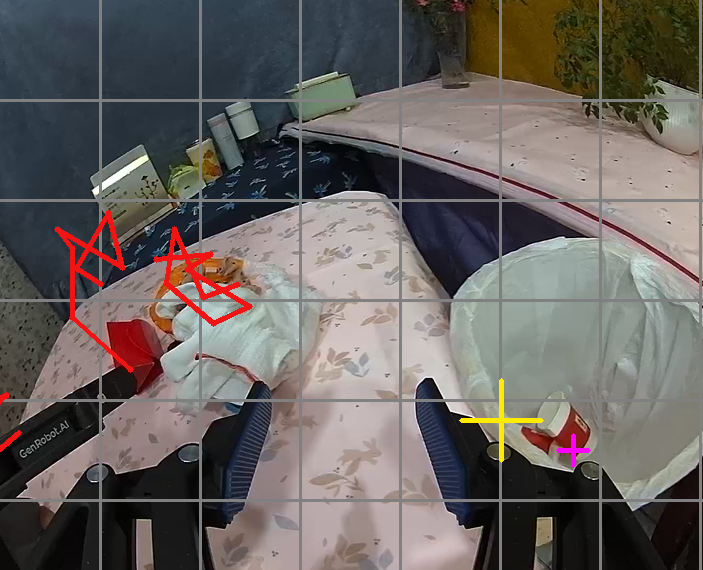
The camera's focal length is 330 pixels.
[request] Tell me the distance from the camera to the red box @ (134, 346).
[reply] 30.7 cm
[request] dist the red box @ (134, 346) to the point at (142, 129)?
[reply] 85.1 cm
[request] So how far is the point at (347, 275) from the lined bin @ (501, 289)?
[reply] 16.1 cm
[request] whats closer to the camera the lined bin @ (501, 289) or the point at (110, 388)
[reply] The point at (110, 388)
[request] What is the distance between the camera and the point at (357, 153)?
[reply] 83.9 cm
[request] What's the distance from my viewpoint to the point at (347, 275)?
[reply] 35.5 cm
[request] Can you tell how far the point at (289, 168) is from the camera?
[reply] 81.6 cm
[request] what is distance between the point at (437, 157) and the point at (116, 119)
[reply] 93.4 cm
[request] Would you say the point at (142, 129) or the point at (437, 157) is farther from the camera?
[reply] The point at (142, 129)
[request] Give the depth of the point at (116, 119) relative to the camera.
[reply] 73.2 cm
